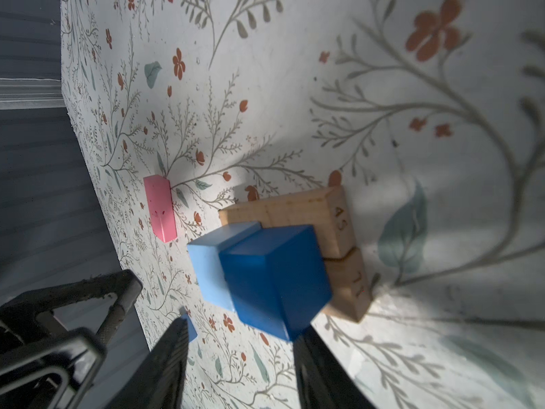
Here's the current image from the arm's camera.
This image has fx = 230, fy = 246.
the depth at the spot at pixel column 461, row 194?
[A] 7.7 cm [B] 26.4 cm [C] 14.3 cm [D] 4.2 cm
[A]
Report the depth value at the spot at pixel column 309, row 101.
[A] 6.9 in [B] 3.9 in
[B]
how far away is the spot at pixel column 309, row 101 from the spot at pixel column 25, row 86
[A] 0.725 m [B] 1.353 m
[A]
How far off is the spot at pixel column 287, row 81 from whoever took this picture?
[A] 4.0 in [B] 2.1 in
[A]
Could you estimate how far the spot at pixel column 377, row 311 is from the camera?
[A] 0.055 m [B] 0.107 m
[B]
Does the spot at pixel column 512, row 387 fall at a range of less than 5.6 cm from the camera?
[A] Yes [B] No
[B]
